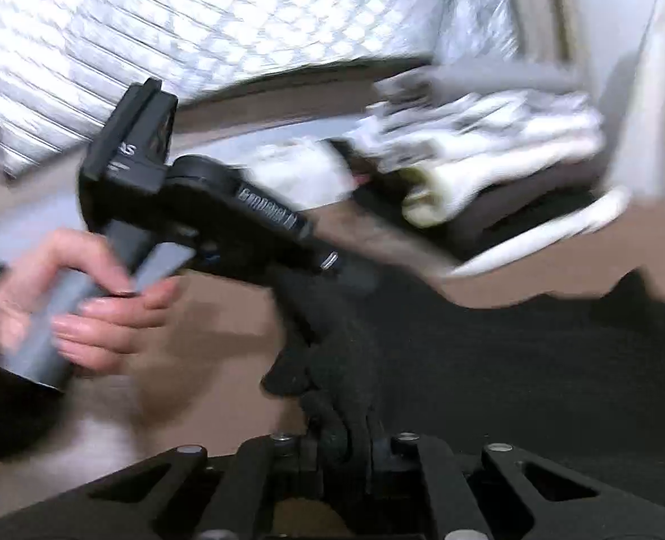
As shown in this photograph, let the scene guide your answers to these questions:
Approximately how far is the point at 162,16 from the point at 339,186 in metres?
0.60

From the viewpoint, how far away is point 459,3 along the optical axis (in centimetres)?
115.0

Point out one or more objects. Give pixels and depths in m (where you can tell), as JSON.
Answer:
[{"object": "quilted silver panel", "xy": [211, 22], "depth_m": 0.850}, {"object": "black garment", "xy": [573, 362]}]

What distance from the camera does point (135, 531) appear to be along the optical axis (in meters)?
0.05

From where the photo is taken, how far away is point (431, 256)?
536 millimetres

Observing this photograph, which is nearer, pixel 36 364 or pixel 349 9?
pixel 36 364

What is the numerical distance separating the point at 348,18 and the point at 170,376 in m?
0.96

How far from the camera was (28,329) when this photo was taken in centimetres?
18.4

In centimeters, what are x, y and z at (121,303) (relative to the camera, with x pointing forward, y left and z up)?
(20.0, 10.9, -1.5)

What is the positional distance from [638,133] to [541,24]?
536 millimetres

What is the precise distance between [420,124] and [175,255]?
13.96 inches

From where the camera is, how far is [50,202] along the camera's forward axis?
89.9 centimetres

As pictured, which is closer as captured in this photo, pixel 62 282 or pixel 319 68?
pixel 62 282

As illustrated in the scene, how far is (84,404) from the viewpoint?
351 mm

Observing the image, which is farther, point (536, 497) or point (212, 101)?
point (212, 101)

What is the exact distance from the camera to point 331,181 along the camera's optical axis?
0.89 metres

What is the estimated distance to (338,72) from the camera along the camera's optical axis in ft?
3.38

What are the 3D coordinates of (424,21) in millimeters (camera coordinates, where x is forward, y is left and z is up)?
(1051, -257, 725)
